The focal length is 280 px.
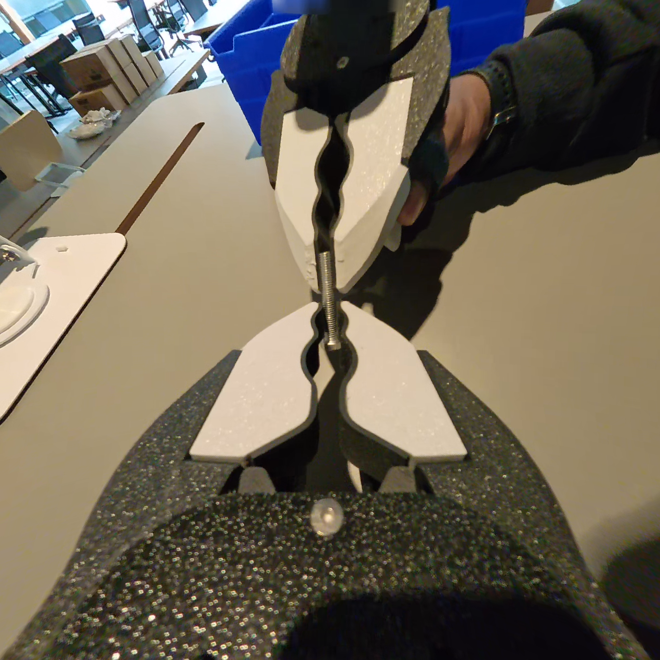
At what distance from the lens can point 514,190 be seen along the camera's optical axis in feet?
0.76

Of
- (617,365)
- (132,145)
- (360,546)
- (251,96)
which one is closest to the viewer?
(360,546)

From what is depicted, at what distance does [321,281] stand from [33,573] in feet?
0.74

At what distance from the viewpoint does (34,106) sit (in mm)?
4198

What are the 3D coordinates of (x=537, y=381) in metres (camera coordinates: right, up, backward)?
(0.115, -0.028, -0.153)

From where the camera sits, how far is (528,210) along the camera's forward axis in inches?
8.57

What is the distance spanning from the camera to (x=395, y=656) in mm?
36

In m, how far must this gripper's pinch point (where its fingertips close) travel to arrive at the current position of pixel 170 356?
0.14

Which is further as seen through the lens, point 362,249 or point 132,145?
point 132,145

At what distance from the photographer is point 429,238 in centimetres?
22.3

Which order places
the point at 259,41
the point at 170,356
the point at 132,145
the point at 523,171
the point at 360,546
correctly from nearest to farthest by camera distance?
the point at 360,546 < the point at 170,356 < the point at 523,171 < the point at 259,41 < the point at 132,145

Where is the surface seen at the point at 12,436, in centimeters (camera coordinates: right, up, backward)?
(-23.2, -7.8, -20.2)

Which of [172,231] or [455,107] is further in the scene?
[172,231]

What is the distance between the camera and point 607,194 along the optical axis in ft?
0.69

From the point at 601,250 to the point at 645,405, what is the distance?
107mm

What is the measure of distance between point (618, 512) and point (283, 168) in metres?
0.22

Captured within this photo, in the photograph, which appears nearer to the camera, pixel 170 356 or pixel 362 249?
pixel 362 249

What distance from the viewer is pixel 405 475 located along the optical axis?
60 mm

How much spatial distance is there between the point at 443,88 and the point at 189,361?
214 mm

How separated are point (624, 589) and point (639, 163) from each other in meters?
0.29

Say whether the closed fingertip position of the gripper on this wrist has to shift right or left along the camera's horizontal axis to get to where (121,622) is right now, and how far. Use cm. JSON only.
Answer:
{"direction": "left", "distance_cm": 2.9}

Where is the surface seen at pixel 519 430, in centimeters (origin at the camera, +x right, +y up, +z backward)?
(9.8, -5.2, -14.3)

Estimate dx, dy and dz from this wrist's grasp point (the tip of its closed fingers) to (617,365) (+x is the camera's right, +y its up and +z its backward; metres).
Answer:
(0.156, -0.029, -0.006)

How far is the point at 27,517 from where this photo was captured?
169 mm

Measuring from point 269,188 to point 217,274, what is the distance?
0.13 meters

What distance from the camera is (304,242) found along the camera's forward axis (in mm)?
121

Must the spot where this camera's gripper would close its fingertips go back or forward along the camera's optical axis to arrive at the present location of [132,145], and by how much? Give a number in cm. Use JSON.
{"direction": "forward", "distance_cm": 30.8}
